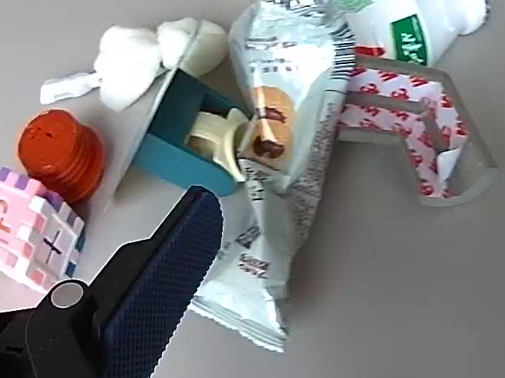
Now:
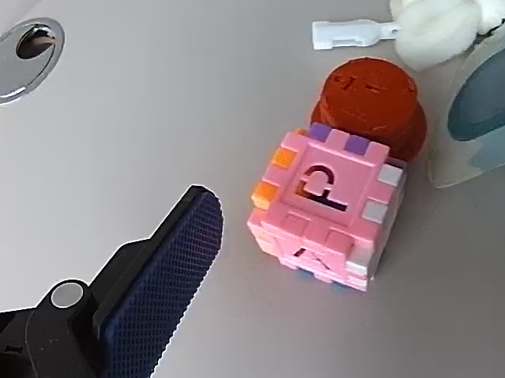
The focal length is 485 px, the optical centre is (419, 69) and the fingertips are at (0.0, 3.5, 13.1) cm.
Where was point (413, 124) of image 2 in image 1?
[81, 161]
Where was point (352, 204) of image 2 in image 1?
[14, 227]
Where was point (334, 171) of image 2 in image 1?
[8, 203]
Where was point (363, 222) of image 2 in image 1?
[17, 240]
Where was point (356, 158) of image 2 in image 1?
[20, 193]
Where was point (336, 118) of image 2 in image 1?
[24, 162]
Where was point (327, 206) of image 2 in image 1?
[1, 229]
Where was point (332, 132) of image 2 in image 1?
[10, 174]
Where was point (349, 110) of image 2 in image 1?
[32, 155]
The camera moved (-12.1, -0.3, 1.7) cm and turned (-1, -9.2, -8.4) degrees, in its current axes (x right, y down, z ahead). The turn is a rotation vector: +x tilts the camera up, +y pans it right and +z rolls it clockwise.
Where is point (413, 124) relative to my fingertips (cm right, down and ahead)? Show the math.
Same point in image 1: (81, 161)
Lens distortion: too large to triangulate
Estimated depth ~ 17.4 cm
Right of the camera = (x - centre x) * depth / focal length = (413 - 419) * 17.4 / 485 = -0.2 cm
Down from the camera = (y - centre y) * depth / focal length = (124 - 69) * 17.4 / 485 = 2.0 cm
Offset = (right, down, depth) - fingertips = (-0.2, 2.0, 17.4) - (0.0, 3.5, 13.1) = (-0.2, -1.5, 4.3) cm
Is that point where the fingertips would close? no
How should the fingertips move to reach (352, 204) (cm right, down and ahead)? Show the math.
Same point in image 1: (14, 227)
Lens distortion: too large to triangulate
Estimated depth ~ 13.8 cm
Right of the camera ~ -2.0 cm
Down from the camera ~ 4.0 cm
Offset = (right, down, depth) - fingertips = (-2.0, 4.0, 13.8) - (0.0, 3.5, 13.1) = (-2.0, 0.5, 0.7) cm
Is that point where the fingertips would close? maybe
